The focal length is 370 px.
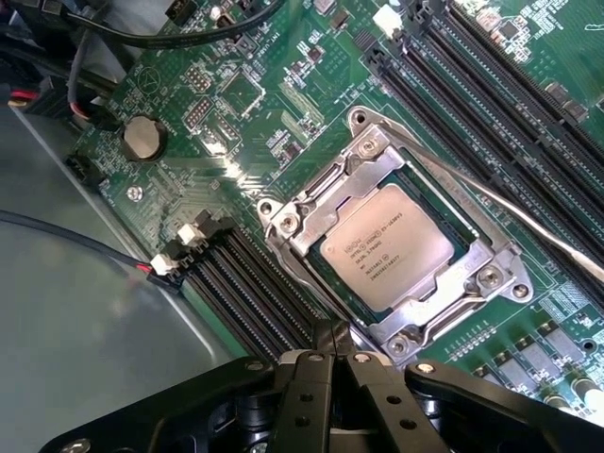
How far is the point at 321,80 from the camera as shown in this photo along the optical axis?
156 millimetres

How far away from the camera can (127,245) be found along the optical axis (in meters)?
0.183

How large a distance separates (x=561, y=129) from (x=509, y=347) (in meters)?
0.086

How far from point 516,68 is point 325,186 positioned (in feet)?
0.268

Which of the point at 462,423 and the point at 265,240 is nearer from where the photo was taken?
the point at 462,423

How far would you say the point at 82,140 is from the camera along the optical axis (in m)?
0.190

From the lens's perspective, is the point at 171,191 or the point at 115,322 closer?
the point at 115,322

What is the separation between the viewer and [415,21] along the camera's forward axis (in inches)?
5.17

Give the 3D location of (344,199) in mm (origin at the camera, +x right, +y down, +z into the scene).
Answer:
(18, -13, 152)

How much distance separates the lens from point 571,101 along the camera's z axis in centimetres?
13.2

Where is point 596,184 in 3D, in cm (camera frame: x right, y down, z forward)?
(10.7, -1.7, 13.3)

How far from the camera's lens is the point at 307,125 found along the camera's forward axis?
0.523ft

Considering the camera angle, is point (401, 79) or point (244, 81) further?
point (244, 81)

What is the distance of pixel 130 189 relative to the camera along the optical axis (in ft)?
0.603

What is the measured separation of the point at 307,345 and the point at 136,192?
0.112 metres

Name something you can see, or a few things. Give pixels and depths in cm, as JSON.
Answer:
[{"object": "silver metal retention bracket", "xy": [310, 208], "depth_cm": 16.0}, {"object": "green motherboard", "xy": [255, 104], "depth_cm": 16.4}, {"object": "round silver coin battery", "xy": [142, 140], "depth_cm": 17.6}]

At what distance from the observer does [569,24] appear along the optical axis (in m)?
0.131

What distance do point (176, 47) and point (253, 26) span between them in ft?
0.105
